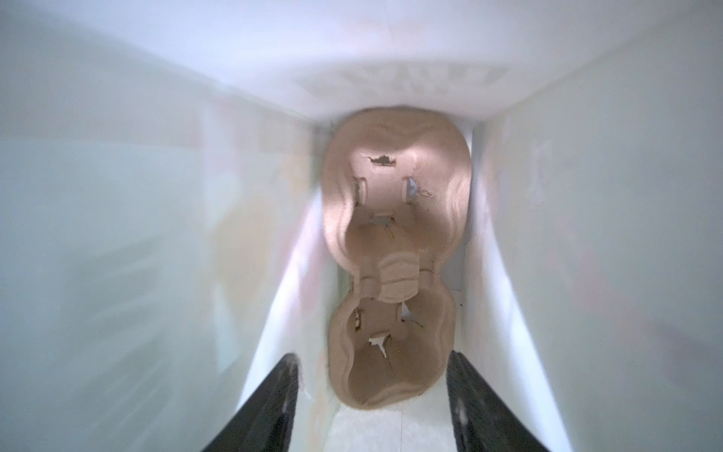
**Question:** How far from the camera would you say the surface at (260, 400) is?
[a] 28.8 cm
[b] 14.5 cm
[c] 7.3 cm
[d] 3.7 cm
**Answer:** c

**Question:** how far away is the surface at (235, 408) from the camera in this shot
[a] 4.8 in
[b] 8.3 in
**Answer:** a

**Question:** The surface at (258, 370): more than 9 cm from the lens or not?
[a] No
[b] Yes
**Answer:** b

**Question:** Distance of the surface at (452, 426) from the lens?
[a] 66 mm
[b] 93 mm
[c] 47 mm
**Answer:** a

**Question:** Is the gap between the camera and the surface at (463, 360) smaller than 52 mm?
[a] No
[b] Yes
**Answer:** a

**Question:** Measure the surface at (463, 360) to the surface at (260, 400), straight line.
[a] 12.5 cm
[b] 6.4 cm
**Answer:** b

